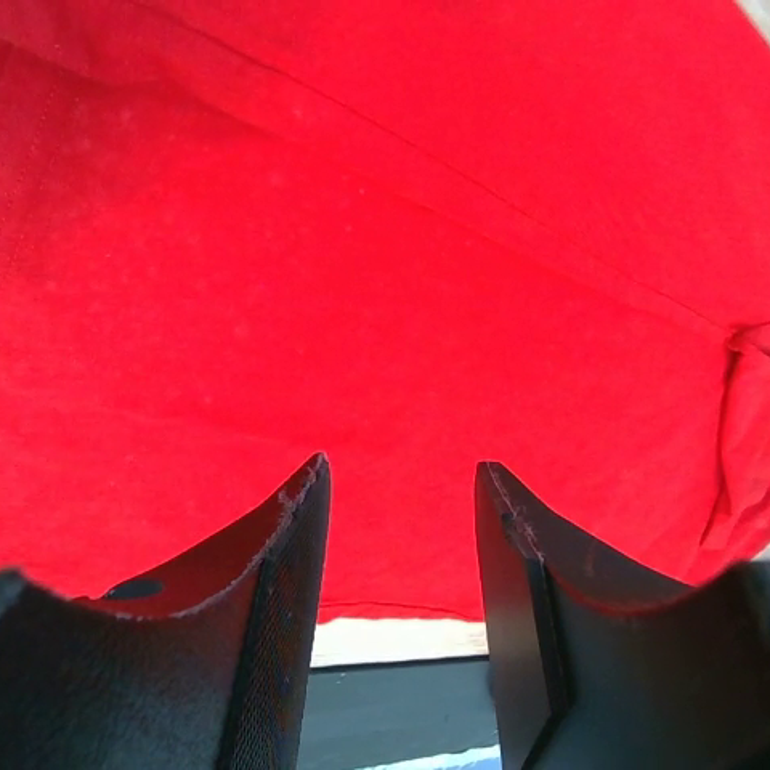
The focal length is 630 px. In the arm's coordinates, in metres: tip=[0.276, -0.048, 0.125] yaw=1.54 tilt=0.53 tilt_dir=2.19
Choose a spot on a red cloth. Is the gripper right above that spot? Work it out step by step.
Red cloth: at (228, 239)
Where the gripper would land: (280, 290)
Error right in the image ≈ -0.016 m
Error up in the image ≈ 0.023 m
Image right, in the arm's axes = (cos(yaw), sin(yaw)) = (cos(1.54), sin(1.54)) = (0.031, 1.000)
Image up, in the arm's axes = (-sin(yaw), cos(yaw)) = (-1.000, 0.031)
Move = error right · image right + error up · image up = -0.016 · (0.031, 1.000) + 0.023 · (-1.000, 0.031) = (-0.023, -0.015) m
New position = tip + move = (0.276, -0.048) + (-0.023, -0.015) = (0.253, -0.063) m
Distance to move = √((-0.023)² + (-0.015)²) = 0.027 m
Lined up (within 0.02 m)? 0.027 ≥ 0.02, so no
